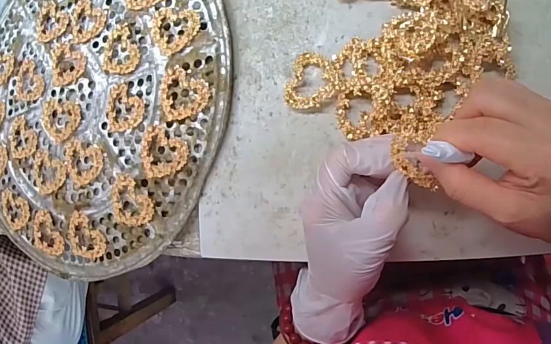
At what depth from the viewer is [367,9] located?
316mm

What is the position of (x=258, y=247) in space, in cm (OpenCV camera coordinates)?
(-1.5, 6.2, 33.0)

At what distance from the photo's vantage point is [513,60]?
0.288 meters

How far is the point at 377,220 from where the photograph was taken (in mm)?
236

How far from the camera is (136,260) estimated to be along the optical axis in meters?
0.359

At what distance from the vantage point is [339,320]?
278 millimetres

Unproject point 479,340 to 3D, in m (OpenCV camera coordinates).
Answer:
(0.148, 0.130, 0.255)

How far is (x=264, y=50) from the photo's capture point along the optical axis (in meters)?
0.333

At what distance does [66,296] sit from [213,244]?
45.2cm

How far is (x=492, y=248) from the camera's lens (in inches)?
11.69

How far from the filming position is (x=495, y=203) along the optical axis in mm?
193

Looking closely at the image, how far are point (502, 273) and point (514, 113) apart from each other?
0.315 m

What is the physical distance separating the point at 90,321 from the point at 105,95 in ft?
1.863

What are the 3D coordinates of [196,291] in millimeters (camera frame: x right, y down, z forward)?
(-246, 353, 1158)

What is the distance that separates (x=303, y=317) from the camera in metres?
0.299
